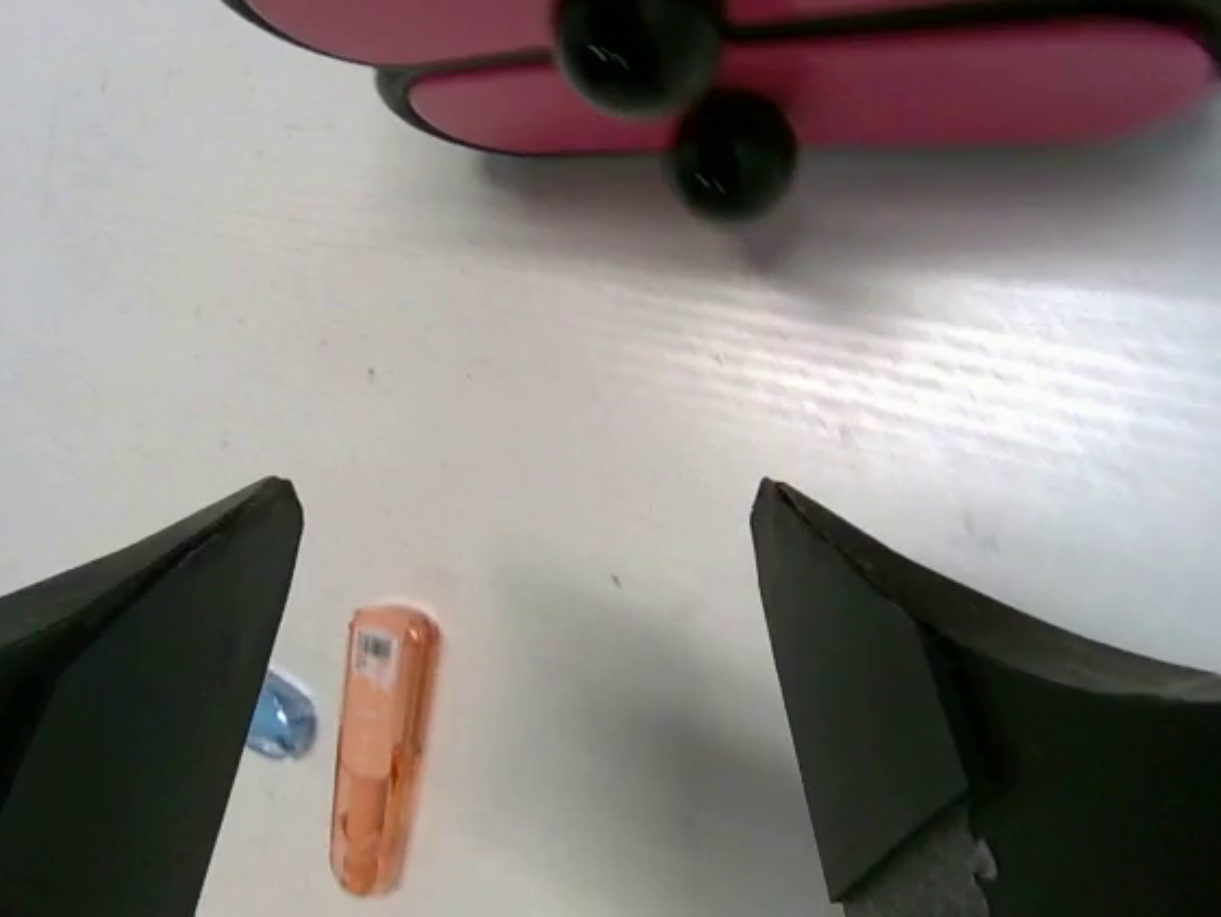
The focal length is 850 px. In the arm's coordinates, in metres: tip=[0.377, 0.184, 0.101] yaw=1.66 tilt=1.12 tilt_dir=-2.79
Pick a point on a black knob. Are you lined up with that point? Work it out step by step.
Black knob: at (639, 3)
Where the gripper would land if it went straight down: (692, 520)
Offset right in the picture ≈ 0.027 m (measured parallel to the ground, though from here the point appears left of the landing spot)
Offset up in the picture ≈ 0.081 m
Picture right, in the arm's axes = (cos(yaw), sin(yaw)) = (cos(1.66), sin(1.66)) = (-0.089, 0.996)
Picture up, in the arm's axes = (-sin(yaw), cos(yaw)) = (-0.996, -0.089)
Move = offset right · picture right + offset up · picture up = 0.027 · (-0.089, 0.996) + 0.081 · (-0.996, -0.089) = (-0.083, 0.020) m
Goal = tip + move = (0.377, 0.184) + (-0.083, 0.020) = (0.294, 0.204) m
Length of the move = √((-0.083)² + 0.020²) = 0.085 m
Lined up (within 0.02 m)? 0.085 ≥ 0.02, so no
